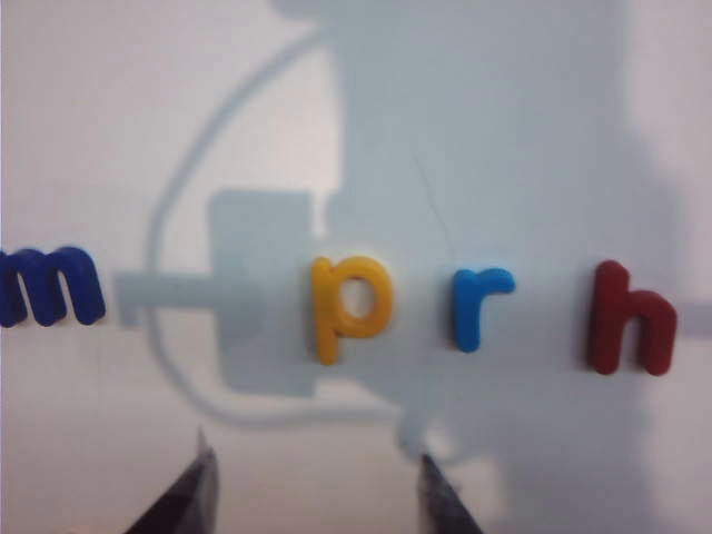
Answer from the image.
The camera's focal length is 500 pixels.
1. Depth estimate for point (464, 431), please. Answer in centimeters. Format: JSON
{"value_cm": 15.8}
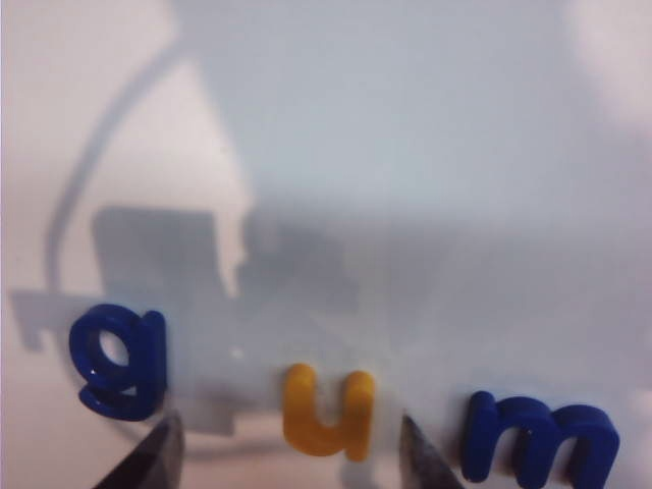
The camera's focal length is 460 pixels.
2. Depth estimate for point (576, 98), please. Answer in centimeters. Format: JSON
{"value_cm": 8.4}
